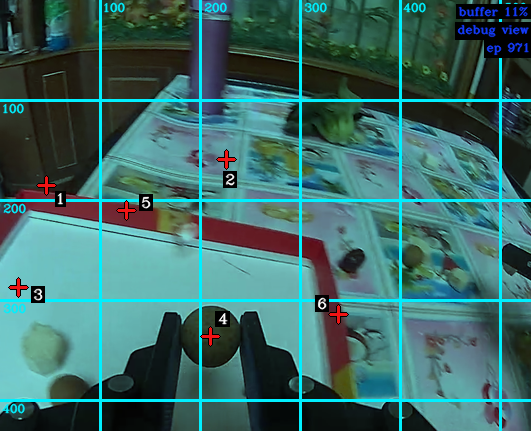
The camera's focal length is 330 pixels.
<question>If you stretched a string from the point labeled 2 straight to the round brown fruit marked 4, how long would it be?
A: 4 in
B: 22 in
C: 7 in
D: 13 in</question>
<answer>D</answer>
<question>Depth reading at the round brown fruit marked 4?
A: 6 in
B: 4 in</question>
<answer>B</answer>
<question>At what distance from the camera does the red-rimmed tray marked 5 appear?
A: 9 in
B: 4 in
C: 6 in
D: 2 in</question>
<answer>A</answer>
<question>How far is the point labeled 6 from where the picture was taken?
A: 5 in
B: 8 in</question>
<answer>B</answer>
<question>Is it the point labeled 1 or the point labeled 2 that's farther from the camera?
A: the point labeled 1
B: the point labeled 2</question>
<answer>A</answer>
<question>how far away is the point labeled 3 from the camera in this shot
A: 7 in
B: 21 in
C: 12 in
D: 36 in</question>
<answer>A</answer>
